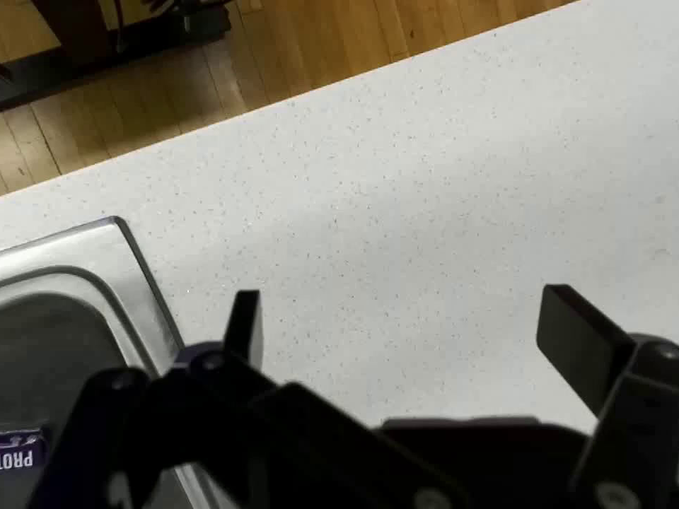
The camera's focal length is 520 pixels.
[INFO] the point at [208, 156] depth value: 42.5 centimetres.
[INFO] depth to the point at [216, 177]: 43.0 centimetres.
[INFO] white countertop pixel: [397, 199]
